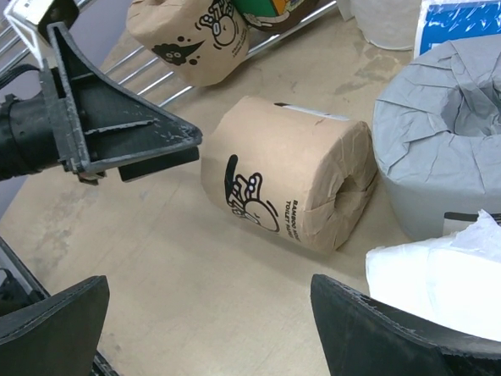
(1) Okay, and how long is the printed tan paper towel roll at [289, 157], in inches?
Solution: 5.6 in
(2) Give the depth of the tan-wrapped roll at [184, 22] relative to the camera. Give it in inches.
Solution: 15.3 in
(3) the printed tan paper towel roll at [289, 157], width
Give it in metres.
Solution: 0.096 m
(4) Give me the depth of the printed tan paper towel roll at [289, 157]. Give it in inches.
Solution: 10.3 in
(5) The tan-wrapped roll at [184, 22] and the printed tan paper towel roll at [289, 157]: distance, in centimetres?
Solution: 21.6 cm
